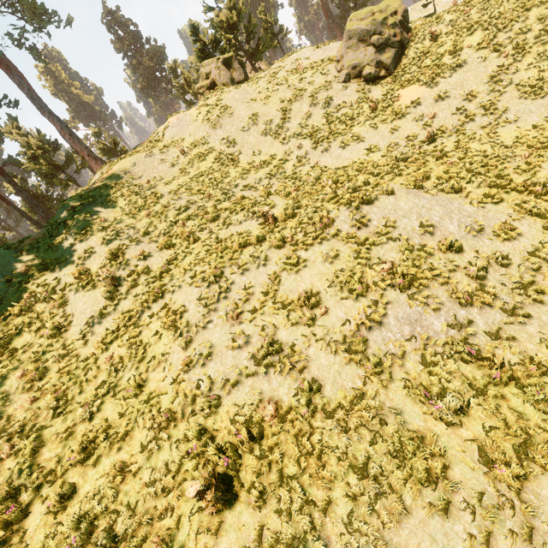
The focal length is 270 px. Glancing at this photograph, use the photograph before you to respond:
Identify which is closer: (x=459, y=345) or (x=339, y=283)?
(x=459, y=345)

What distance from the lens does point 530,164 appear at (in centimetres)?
1089

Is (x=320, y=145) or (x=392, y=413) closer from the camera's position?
(x=392, y=413)

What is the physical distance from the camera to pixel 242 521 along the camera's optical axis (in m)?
4.78

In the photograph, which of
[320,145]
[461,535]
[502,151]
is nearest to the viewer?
[461,535]

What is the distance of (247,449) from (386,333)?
4248 millimetres

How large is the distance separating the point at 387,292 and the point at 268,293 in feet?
11.7

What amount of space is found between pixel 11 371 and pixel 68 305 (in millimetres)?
2719

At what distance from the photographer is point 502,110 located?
13.4 m

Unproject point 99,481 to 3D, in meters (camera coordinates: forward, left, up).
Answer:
(5.96, 3.79, -4.52)

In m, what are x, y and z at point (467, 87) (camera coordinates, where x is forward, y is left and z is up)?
(14.58, -10.32, 9.91)

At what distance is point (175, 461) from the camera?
5910mm

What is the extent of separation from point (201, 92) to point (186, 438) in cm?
2496

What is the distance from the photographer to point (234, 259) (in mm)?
10102

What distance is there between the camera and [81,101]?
2707 inches

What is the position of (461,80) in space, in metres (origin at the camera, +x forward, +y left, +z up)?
(14.84, -10.13, 10.45)

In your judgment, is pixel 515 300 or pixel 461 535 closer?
pixel 461 535

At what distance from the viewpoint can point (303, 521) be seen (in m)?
4.52

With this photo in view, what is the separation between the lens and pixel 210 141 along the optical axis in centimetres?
1847

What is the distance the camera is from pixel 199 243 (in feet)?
39.5

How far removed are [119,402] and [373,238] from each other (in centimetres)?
911

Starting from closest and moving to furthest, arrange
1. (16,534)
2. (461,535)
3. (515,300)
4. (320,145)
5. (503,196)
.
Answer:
1. (461,535)
2. (16,534)
3. (515,300)
4. (503,196)
5. (320,145)

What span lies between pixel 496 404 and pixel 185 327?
25.8 feet
